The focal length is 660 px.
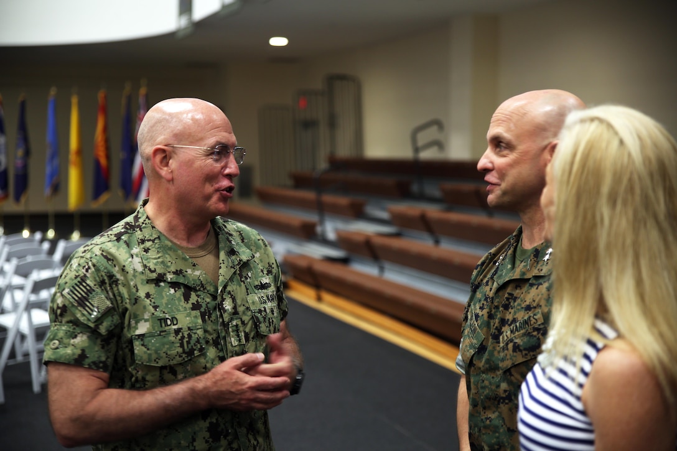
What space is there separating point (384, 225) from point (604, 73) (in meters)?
3.11

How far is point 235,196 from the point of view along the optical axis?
1372 centimetres

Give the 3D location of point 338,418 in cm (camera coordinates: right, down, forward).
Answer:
(0, 119, 405)

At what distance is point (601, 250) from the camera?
104 centimetres

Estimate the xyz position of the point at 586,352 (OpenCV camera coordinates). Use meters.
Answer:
(0.40, 0.20, 1.06)

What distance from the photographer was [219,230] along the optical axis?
182cm

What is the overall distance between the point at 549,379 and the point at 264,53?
9.91 metres

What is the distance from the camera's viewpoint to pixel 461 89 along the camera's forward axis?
8586mm

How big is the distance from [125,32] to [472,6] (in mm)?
5097

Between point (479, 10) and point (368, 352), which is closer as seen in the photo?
point (368, 352)

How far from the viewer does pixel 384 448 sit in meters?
3.63

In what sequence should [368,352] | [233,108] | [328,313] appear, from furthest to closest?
[233,108]
[328,313]
[368,352]

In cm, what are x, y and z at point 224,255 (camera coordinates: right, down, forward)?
(-30, 8, 173)

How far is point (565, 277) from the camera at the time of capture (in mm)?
1086

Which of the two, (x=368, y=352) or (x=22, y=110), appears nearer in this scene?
(x=368, y=352)

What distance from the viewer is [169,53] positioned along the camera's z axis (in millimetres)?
11273

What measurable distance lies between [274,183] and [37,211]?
18.9 ft

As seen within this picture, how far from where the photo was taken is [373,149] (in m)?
11.7

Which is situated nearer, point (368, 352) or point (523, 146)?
point (523, 146)

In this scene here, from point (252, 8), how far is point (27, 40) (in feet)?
17.4

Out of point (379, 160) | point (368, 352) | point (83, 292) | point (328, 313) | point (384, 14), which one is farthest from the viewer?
point (379, 160)

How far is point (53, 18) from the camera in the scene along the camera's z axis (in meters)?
10.2

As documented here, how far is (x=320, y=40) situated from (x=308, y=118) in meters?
4.11
